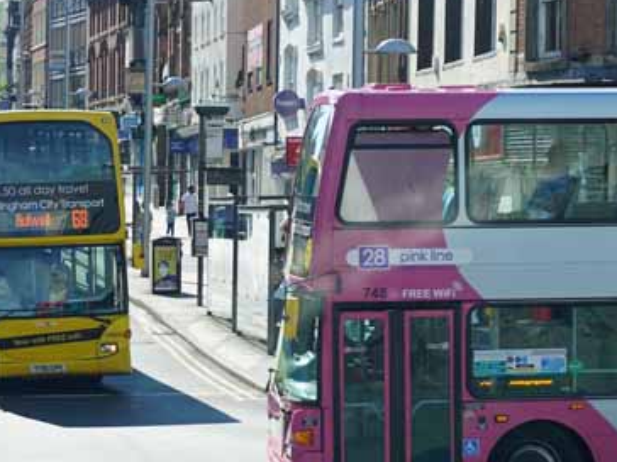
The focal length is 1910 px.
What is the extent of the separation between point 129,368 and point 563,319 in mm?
10795

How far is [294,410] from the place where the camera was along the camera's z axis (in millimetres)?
15933

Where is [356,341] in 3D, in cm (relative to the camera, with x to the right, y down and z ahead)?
(40, 91, 1589)

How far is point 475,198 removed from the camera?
1585 centimetres

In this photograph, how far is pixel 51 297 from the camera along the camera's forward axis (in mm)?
25295

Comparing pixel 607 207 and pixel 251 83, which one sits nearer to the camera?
pixel 607 207

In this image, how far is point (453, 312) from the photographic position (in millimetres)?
15957

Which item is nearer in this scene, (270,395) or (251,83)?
(270,395)

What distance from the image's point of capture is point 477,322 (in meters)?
16.0

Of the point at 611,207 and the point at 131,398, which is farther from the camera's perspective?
the point at 131,398

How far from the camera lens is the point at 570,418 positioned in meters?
16.1

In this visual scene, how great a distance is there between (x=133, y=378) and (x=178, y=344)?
5737 mm

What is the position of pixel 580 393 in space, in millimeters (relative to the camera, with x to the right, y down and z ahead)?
(2297, 1376, 16085)

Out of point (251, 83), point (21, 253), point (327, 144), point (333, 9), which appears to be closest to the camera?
point (327, 144)

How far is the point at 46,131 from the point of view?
2508 cm

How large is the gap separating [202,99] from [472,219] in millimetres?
60160

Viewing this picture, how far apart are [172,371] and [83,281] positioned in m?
4.54

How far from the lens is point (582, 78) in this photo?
30.3 metres

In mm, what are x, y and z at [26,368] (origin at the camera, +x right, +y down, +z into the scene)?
(-3682, 1794, 25248)

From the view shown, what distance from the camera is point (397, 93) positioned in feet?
52.0

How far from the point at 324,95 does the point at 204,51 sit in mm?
61175

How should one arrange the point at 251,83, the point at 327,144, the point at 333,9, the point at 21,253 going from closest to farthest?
the point at 327,144
the point at 21,253
the point at 333,9
the point at 251,83

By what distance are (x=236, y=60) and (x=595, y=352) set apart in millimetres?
55028
